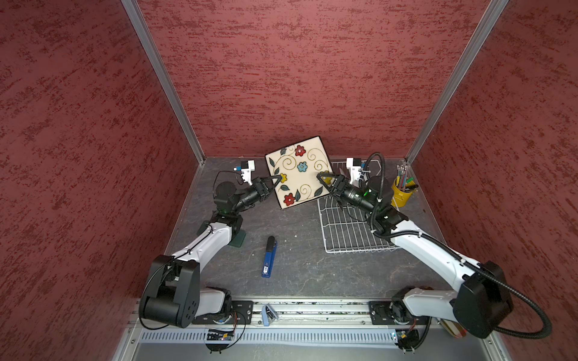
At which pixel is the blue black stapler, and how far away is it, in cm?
(271, 249), 85.5 cm
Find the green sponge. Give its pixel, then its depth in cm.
(238, 243), 90.5 cm
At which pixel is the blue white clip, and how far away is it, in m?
(268, 315), 0.730 m
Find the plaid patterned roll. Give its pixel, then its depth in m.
(454, 328), 0.701 m
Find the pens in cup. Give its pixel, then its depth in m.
(404, 183), 0.999 m
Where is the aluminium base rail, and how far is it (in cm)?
(271, 320), 73.2 cm
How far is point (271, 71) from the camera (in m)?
0.896
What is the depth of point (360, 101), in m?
1.015
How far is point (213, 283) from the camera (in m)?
0.813
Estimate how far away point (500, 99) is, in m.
0.734
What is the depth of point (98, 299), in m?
0.620
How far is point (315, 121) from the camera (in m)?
1.085
